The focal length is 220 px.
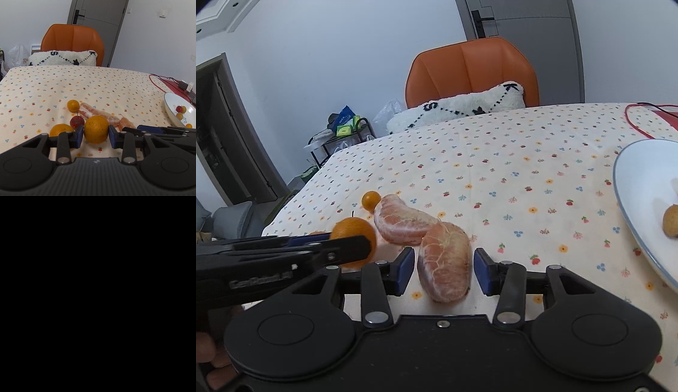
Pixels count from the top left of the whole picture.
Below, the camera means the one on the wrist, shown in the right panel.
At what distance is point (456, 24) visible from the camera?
50.45 inches

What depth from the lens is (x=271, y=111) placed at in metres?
1.814

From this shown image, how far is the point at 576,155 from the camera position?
237mm

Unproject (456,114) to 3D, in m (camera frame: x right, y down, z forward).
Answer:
(0.041, -0.272, 0.688)

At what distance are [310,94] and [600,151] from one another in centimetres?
229.2

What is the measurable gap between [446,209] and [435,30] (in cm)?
167.3

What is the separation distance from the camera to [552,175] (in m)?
0.222

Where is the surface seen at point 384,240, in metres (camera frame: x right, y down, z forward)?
(-0.058, 0.040, 0.212)

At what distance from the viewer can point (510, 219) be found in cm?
19.1

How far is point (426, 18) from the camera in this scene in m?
1.266

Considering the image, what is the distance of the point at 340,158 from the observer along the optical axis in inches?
17.54

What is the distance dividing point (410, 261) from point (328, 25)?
2.120 meters

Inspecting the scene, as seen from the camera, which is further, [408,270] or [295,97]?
[295,97]

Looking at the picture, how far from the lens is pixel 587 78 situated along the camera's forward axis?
50.53 inches

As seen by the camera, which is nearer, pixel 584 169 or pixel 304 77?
pixel 584 169

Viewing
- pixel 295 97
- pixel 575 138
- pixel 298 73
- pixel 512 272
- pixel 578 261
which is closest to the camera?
pixel 512 272

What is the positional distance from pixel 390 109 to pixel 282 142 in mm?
1566
